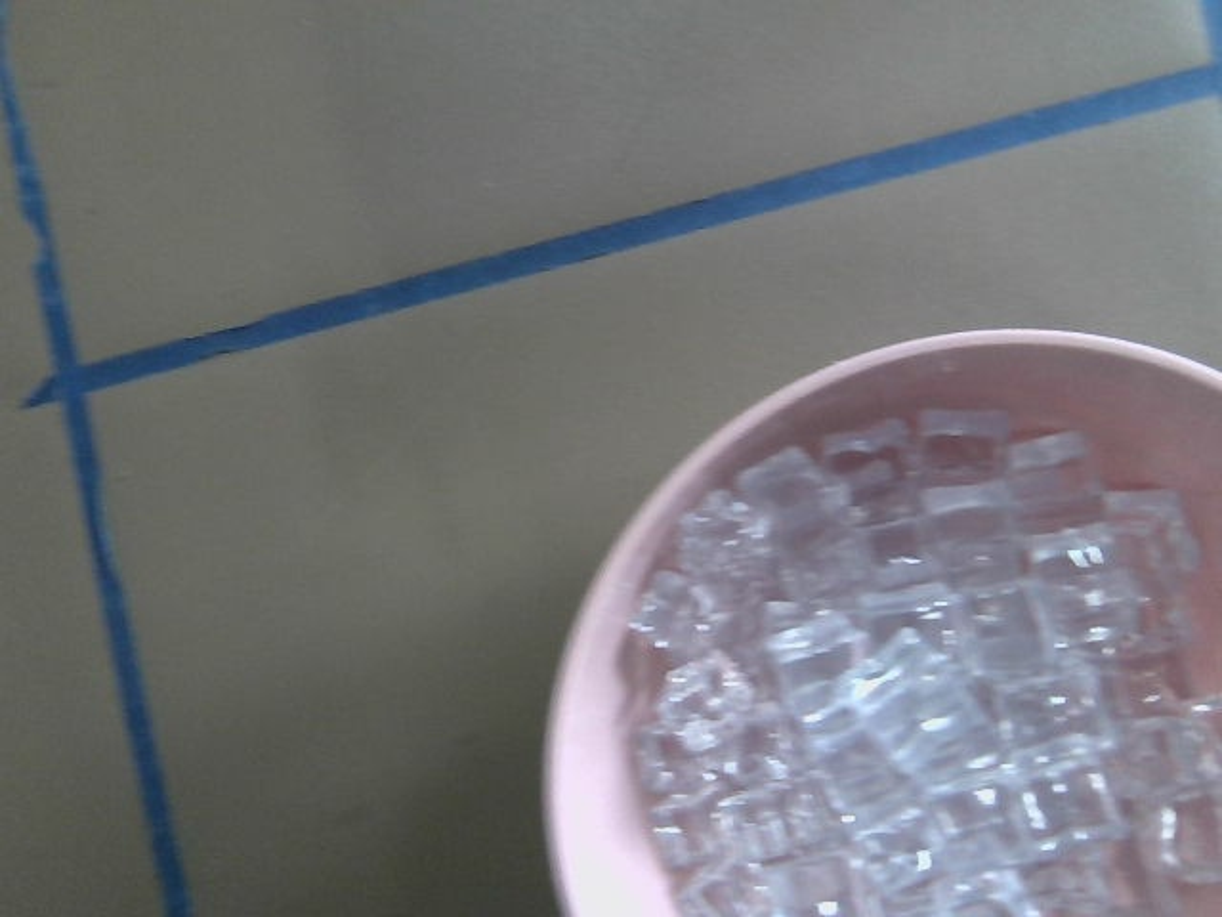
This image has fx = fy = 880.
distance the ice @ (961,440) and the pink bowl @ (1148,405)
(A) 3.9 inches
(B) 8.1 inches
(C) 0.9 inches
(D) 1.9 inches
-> (D) 1.9 inches
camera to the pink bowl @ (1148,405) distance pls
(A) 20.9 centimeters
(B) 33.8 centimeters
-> (A) 20.9 centimeters
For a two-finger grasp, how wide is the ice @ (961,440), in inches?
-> 0.9 inches.
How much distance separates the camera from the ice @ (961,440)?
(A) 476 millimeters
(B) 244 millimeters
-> (B) 244 millimeters
